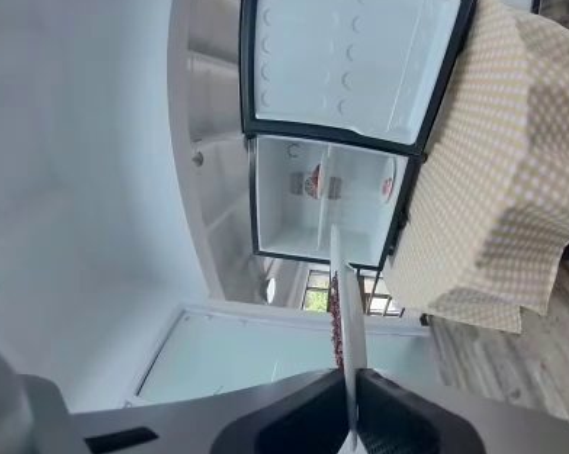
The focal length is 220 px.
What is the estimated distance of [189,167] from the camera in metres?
1.78

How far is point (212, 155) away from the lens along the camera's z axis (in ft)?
13.12

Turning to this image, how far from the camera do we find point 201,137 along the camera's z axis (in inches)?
145.67

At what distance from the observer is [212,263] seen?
2.20 metres

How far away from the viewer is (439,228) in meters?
0.39

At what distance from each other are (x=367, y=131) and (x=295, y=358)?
5.411ft

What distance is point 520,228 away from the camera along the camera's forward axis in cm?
20.7

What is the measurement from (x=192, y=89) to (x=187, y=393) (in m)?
3.89

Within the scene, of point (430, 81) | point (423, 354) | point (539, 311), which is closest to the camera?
point (539, 311)

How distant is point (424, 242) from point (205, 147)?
3761 mm

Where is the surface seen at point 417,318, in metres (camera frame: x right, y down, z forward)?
(1.217, 0.853, 1.678)

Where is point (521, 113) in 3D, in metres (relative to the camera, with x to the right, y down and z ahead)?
(0.285, -0.170, 0.169)

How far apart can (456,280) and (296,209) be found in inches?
26.85

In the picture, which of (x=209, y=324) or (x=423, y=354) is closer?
(x=423, y=354)

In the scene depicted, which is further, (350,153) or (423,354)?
(423,354)

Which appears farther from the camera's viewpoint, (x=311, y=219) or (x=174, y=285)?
(x=174, y=285)

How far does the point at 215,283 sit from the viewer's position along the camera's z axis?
88.99 inches

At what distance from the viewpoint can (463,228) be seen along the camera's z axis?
294 millimetres

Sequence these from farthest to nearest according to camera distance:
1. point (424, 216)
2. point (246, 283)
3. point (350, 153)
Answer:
1. point (246, 283)
2. point (350, 153)
3. point (424, 216)

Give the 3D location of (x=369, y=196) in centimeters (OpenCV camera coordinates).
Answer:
(31.7, -12.5, 80.5)

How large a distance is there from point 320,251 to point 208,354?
58.56 inches

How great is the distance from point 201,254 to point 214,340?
2.469 ft

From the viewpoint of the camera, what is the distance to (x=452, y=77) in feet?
1.21
